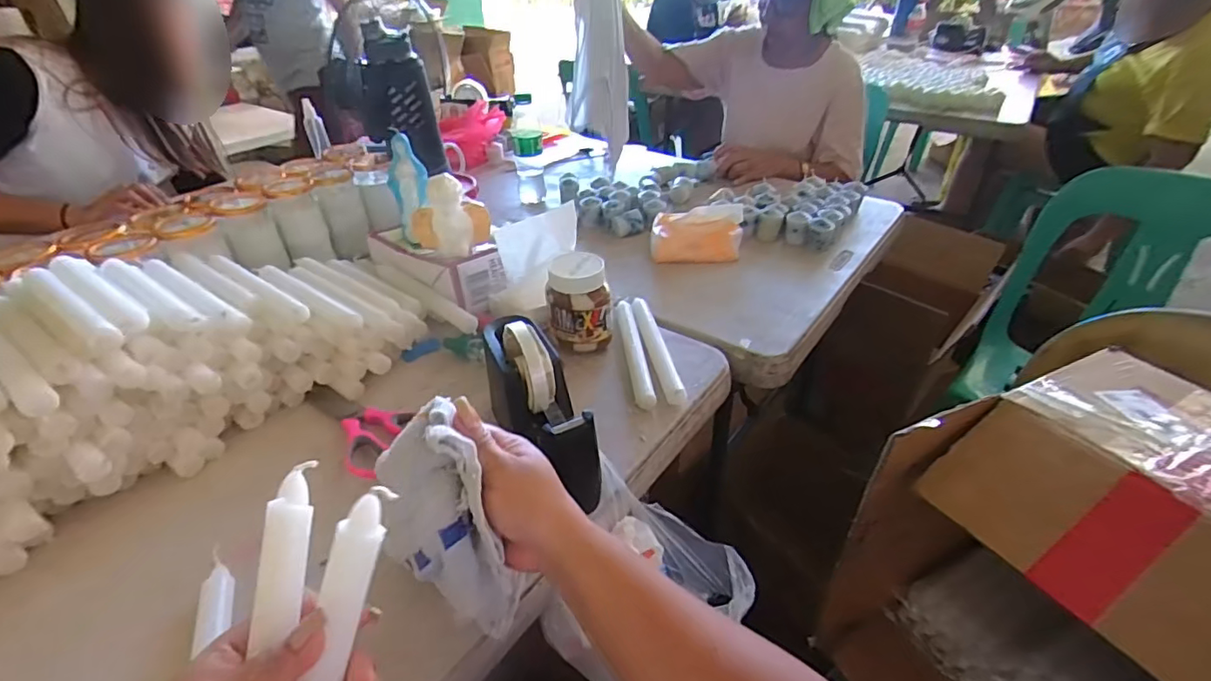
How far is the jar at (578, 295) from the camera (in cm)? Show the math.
Edges: (572, 251), (587, 353)
Physical size ≈ 12.1 cm
Apparent size = √((587 − 572)² + (353 − 251)²) = 103 px
Focal length ≈ 560 px
Depth = focal length × physical size ÷ apparent size = 560 × 12.1 ÷ 103 = 65.8 cm
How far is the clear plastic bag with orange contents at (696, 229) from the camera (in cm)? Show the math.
Edges: (651, 232), (743, 232)
Physical size ≈ 13.9 cm
Apparent size = 743 − 651 = 92 px
Depth = focal length × physical size ÷ apparent size = 560 × 13.9 ÷ 92 = 84.6 cm
